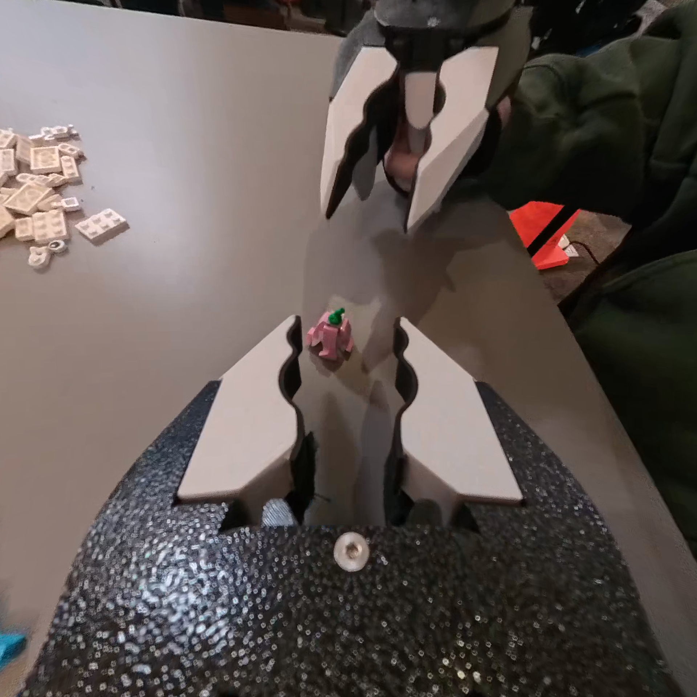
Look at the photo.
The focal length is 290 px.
Depth to the point at (682,219), please. Measure in inches.
Answer: Somewhere near 7.7 inches.
Depth to the point at (502,321), please. Measure in inches.
Answer: Somewhere near 8.2 inches.
Depth to the point at (84,152), please. Measure in inches.
Answer: Somewhere near 8.7 inches.
Depth to the point at (421,410), please. Measure in inches.
Answer: Somewhere near 3.2 inches.
